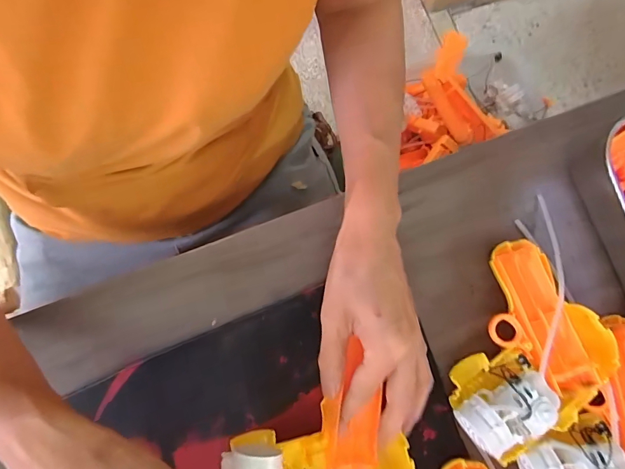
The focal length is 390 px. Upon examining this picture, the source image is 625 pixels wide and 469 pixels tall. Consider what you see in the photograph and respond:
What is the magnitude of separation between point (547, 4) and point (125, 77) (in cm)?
151.0

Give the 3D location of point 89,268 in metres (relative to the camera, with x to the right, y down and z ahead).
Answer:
(-0.239, 0.036, 0.409)

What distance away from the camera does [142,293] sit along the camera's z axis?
0.31m

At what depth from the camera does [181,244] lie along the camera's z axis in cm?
41.5

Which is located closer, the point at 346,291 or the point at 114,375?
the point at 346,291

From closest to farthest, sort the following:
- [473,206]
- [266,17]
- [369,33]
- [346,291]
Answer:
[266,17] → [346,291] → [369,33] → [473,206]

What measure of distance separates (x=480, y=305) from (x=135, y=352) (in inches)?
10.92

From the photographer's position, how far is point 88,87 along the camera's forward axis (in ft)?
0.63

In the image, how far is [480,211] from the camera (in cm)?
35.6

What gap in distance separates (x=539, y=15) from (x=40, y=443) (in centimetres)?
158.6

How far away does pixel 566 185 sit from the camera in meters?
0.35

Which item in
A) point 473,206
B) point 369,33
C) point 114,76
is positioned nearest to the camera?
point 114,76

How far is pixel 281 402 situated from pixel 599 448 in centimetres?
22.8

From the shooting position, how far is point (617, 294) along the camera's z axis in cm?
35.3

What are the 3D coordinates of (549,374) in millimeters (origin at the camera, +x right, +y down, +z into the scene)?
(175, 103, 303)

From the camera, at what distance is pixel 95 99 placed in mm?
201

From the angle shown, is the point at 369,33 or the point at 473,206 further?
the point at 473,206

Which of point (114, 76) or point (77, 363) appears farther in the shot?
point (77, 363)

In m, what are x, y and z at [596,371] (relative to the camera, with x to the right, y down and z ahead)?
(0.209, 0.100, 0.304)

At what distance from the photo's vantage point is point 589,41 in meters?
1.27

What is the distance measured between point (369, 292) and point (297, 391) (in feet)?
0.36

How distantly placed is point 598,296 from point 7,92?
0.45 metres

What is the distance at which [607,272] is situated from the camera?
355 millimetres
